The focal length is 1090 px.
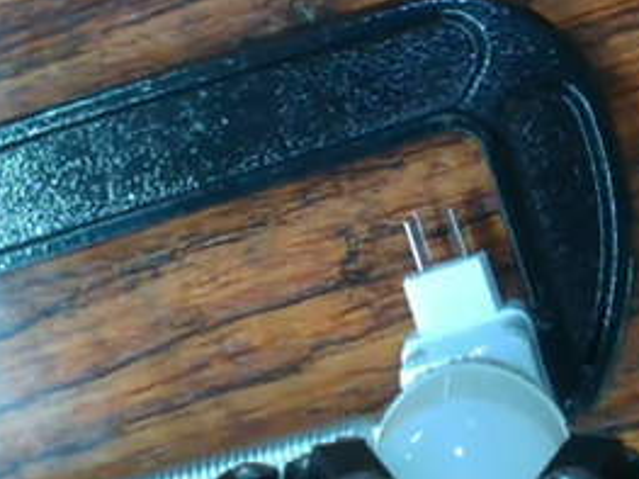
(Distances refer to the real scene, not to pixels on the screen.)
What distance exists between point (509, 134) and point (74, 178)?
0.453 ft

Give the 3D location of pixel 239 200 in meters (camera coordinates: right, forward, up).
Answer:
(-0.026, 0.367, 0.013)

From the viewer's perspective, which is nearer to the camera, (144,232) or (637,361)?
(637,361)

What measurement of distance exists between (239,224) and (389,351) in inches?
2.54

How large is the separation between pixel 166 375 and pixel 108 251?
0.045 meters

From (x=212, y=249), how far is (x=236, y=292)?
0.016 m

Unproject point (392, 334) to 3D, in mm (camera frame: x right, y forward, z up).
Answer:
(24, 364, -31)

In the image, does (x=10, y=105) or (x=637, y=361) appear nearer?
(x=637, y=361)

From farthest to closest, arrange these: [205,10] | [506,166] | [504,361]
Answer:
[205,10] > [506,166] > [504,361]

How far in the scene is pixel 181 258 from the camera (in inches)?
14.70

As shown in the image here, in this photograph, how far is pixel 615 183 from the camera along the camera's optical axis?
32.9 cm

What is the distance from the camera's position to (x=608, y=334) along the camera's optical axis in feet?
1.091

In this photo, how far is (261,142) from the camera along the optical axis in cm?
35.0

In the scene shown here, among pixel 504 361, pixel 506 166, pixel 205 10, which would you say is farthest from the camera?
pixel 205 10

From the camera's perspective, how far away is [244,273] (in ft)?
1.216

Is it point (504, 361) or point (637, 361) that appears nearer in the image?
point (504, 361)

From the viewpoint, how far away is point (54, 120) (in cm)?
36.2

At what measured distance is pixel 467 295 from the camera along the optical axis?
339mm

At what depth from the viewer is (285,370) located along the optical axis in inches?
14.63

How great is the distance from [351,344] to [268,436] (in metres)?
0.041

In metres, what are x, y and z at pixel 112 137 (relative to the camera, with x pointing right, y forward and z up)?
(-0.064, 0.359, 0.033)

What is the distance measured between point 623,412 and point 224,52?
17.4cm

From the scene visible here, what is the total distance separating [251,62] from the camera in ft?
1.139
